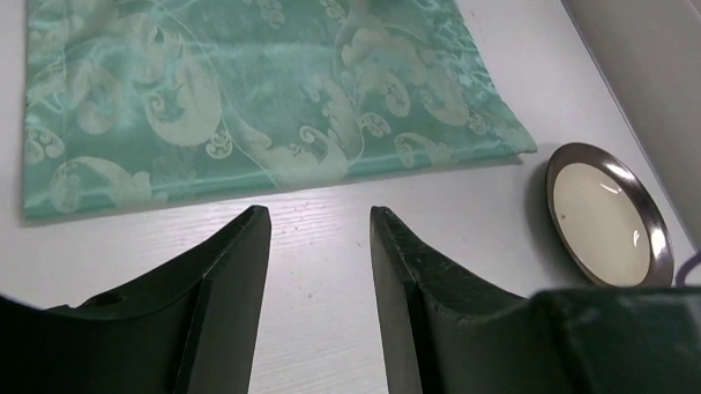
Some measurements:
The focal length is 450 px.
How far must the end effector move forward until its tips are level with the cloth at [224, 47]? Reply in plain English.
The cloth lies ahead of the gripper tips, along the gripper axis, by 31.2 cm.

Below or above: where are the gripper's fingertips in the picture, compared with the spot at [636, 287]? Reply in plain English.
The gripper's fingertips appear above the spot at [636, 287] in the picture.

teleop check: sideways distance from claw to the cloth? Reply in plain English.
Relative to the jaws, the side-to-side position of the cloth is 10.8 cm to the left.

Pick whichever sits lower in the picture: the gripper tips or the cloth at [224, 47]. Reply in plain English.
In the picture, the gripper tips appear lower than the cloth at [224, 47].

